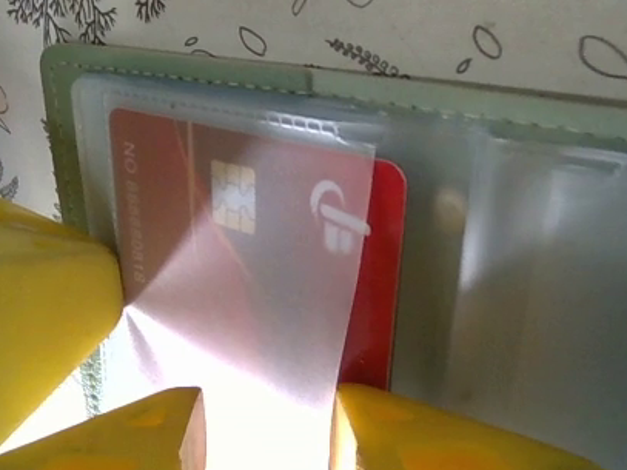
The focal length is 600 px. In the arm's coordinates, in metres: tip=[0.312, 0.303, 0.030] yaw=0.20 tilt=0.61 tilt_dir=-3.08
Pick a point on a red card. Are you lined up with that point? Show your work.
Red card: pixel (379, 278)
Spot straight below the gripper: (306, 373)
Gap right in the picture: about 0.012 m
Gap up in the picture: about 0.022 m
Picture right, in the arm's axes = (cos(yaw), sin(yaw)) = (cos(0.20), sin(0.20)) = (0.980, 0.199)
Picture up, in the arm's axes = (-sin(yaw), cos(yaw)) = (-0.199, 0.980)
Move = gap right * picture right + gap up * picture up = 0.012 * (0.980, 0.199) + 0.022 * (-0.199, 0.980) = (0.007, 0.024) m
Target = tip + move = (0.312, 0.303) + (0.007, 0.024) = (0.319, 0.327) m
Length of the move = sqrt(0.007^2 + 0.024^2) = 0.025 m
Lined up (within 0.02 m)? 0.025 >= 0.02, so no
